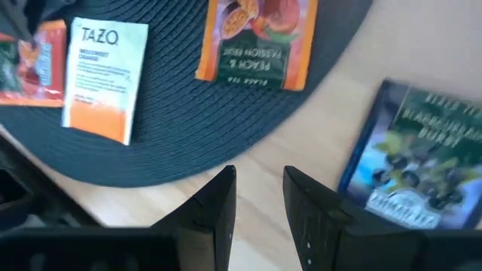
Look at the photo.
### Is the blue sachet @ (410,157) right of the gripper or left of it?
To reach the blue sachet @ (410,157), the hand has to go right.

